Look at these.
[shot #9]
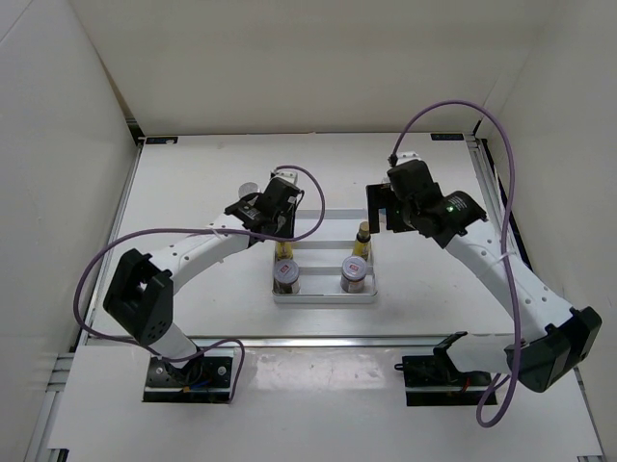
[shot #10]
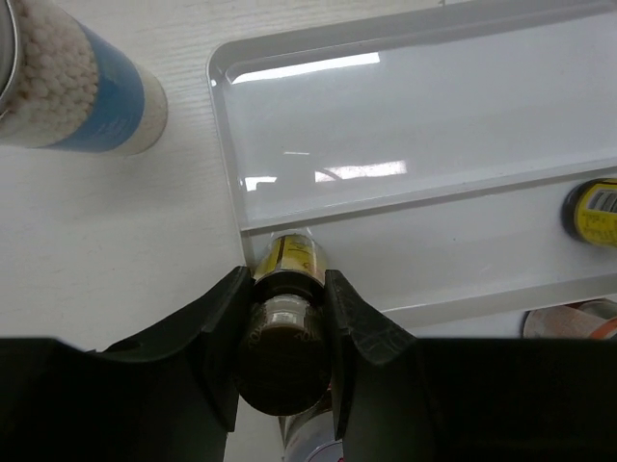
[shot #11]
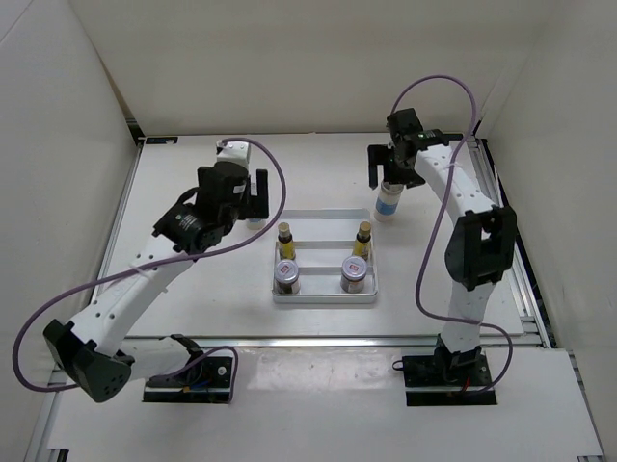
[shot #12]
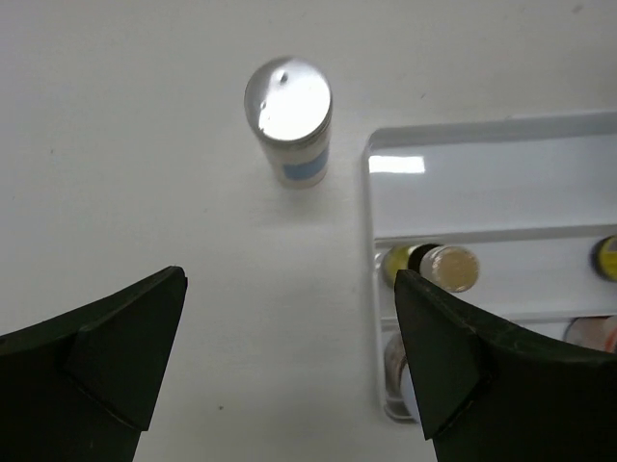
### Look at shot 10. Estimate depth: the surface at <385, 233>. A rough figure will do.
26 cm

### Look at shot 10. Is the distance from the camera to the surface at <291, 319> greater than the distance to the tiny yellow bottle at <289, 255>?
No

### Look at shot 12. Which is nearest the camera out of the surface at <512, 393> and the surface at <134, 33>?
The surface at <512, 393>

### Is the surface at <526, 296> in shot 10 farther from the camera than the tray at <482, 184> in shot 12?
No

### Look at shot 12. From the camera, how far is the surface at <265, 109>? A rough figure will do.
24 cm

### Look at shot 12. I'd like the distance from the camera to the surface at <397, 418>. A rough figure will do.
35 cm

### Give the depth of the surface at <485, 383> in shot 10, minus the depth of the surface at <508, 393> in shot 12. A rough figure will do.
-4 cm

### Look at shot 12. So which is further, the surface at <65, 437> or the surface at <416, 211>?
The surface at <416, 211>

